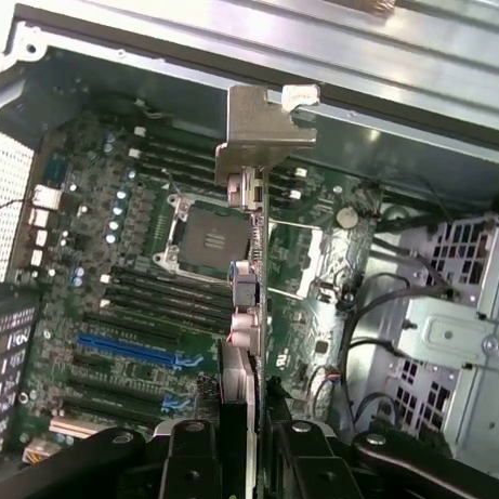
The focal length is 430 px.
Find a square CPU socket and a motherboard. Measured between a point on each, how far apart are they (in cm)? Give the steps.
Square CPU socket: pixel (214, 238), depth ≈ 39.2 cm
Motherboard: pixel (132, 233), depth ≈ 39.1 cm
Difference in the image plane ≈ 7.6 cm
Depth difference = 39.2 - 39.1 = 0.1 cm
Distance = √(difference in the image plane² + depth difference²) = √(7.6² + 0.1²) = 7.6 cm
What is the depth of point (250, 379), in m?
0.136
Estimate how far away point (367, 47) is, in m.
0.412
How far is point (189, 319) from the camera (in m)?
0.393
